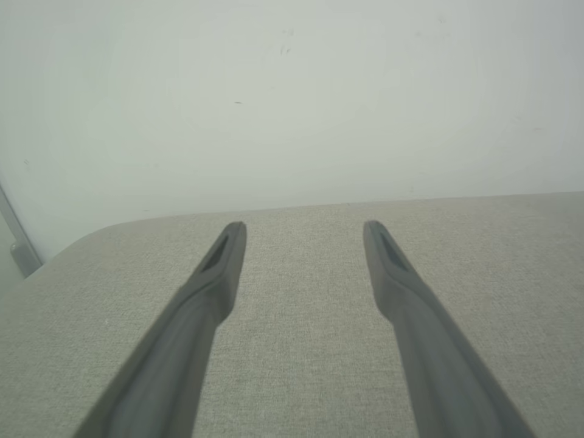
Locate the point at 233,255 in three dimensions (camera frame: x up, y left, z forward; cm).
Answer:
(-1.1, 1.8, 9.2)

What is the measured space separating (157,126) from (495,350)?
2.298 ft

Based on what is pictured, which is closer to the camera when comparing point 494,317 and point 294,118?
point 494,317

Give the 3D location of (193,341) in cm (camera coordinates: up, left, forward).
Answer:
(-2.8, 2.2, 7.0)

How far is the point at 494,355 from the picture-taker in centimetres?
22.3

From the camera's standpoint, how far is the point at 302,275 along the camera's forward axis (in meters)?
0.336

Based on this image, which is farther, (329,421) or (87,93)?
(87,93)

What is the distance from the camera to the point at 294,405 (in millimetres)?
217

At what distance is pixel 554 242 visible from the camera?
1.084 feet

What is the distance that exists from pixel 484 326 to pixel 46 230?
99.6 centimetres

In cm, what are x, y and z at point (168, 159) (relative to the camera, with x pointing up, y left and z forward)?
(13.8, 28.0, 69.5)

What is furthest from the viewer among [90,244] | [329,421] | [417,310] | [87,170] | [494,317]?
[87,170]

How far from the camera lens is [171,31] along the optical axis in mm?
569

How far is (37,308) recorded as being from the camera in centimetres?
35.5

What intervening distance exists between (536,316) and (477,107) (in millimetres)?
510

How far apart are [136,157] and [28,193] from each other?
0.317 m

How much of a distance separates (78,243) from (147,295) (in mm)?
268

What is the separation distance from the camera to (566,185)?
2.152ft

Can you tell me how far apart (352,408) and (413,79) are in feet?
1.952

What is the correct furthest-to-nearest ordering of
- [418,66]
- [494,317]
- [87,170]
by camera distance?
[87,170], [418,66], [494,317]

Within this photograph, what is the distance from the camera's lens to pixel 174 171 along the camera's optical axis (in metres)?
0.709

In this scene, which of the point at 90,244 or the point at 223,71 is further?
the point at 223,71

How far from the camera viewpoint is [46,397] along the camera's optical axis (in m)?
0.248
